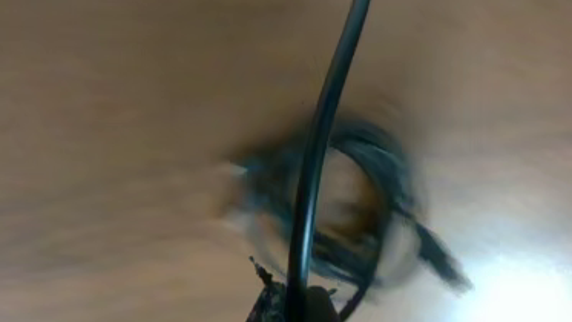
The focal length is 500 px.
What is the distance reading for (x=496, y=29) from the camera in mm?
351

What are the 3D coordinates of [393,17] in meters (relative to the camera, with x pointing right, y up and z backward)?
(0.074, 0.098, -0.335)

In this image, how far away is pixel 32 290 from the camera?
0.29 m

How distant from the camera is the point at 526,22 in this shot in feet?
1.17

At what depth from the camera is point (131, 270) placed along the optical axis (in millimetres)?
304

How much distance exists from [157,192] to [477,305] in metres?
0.23

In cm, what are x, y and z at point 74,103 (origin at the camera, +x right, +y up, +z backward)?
(-12.4, 3.4, -29.5)

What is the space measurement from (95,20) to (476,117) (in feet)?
0.85

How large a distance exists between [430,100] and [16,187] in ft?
0.87

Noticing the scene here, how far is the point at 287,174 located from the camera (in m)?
0.32

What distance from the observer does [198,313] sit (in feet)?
1.03

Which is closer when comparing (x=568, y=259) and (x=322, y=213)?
(x=322, y=213)

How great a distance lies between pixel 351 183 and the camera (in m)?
0.33

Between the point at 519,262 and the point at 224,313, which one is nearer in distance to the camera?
the point at 224,313

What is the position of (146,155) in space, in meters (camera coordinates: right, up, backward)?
(-0.084, 0.004, -0.304)

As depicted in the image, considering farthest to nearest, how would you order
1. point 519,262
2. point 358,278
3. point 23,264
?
point 519,262 > point 358,278 > point 23,264

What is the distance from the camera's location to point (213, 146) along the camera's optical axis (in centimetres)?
31.2

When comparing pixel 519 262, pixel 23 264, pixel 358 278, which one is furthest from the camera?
pixel 519 262

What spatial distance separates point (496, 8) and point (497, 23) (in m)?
0.01

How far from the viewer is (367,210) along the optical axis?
1.095ft

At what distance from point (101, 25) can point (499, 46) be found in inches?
10.64

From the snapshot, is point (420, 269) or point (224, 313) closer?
point (224, 313)

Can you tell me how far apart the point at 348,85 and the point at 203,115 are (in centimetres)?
9.8
